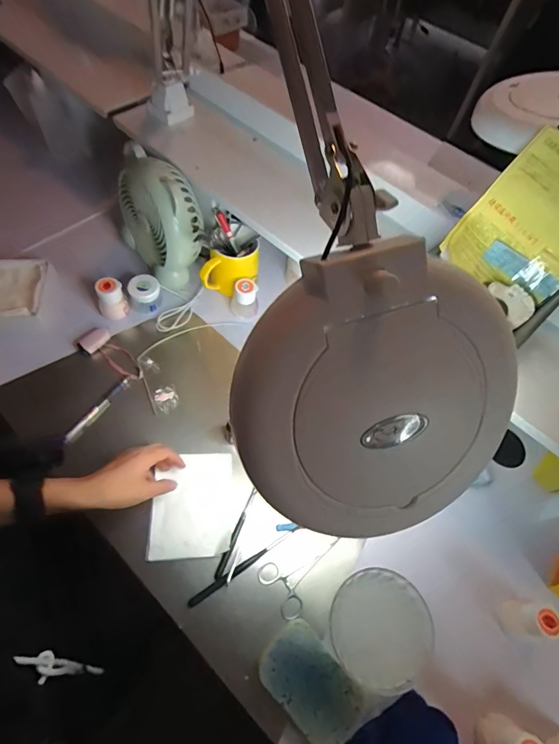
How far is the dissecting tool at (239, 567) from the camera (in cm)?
51.0
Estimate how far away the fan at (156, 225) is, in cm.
70.6
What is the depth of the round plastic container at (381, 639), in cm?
47.3
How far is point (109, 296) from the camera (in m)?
0.670
